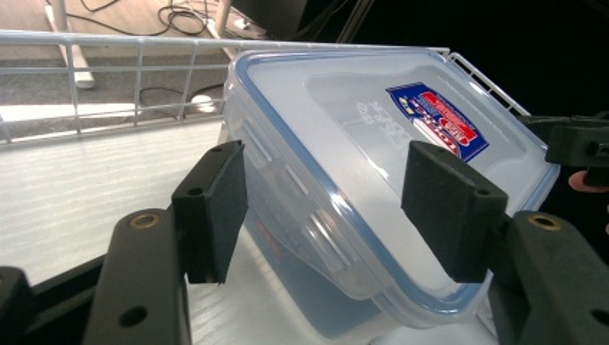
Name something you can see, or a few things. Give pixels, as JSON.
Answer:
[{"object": "container", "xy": [374, 166]}]

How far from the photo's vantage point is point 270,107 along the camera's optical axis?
0.115 m

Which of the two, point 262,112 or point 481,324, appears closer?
point 262,112

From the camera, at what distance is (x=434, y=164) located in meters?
0.088

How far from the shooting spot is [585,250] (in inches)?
2.37

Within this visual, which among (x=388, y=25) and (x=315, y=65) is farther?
(x=388, y=25)

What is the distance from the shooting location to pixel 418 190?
0.095 meters

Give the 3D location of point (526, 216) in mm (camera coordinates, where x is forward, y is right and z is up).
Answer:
(70, 50, -10)

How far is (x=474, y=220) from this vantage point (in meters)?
0.074

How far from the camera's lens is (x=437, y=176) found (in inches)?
3.41

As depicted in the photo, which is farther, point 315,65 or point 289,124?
point 315,65

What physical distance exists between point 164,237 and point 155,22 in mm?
1949

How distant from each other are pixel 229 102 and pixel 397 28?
4.738 feet

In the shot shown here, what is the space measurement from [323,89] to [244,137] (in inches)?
1.77

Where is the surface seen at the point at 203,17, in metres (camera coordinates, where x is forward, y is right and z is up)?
(1.827, -0.598, 0.912)

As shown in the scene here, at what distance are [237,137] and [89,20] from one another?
1.802 meters

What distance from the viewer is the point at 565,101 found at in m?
0.905

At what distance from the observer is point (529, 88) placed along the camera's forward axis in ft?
3.180
